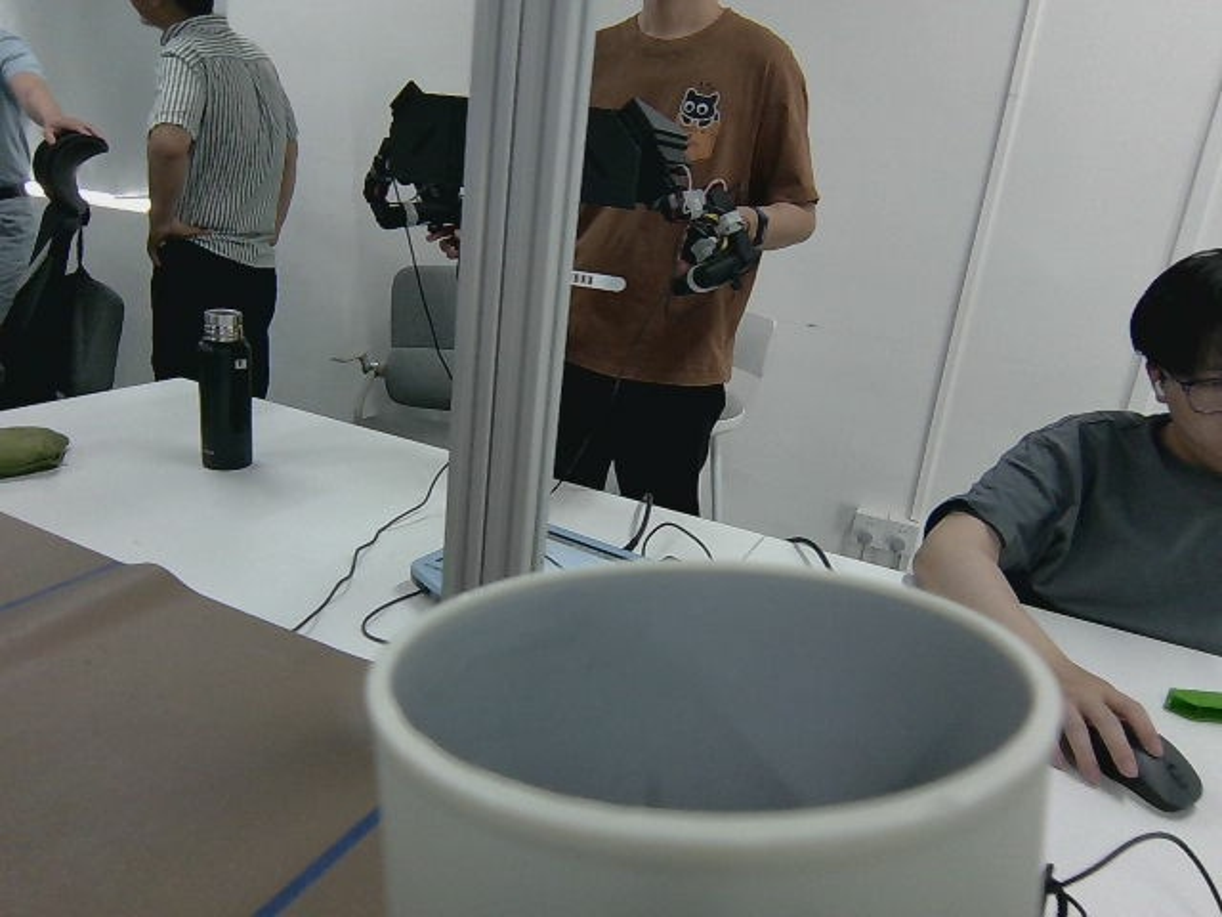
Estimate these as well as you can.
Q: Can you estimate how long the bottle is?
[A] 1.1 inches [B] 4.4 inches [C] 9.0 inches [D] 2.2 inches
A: C
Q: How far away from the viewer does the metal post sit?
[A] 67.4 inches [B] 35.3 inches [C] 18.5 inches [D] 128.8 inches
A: C
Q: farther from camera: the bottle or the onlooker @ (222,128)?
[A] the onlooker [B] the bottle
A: A
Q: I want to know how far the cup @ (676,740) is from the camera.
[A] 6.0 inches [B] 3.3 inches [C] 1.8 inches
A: A
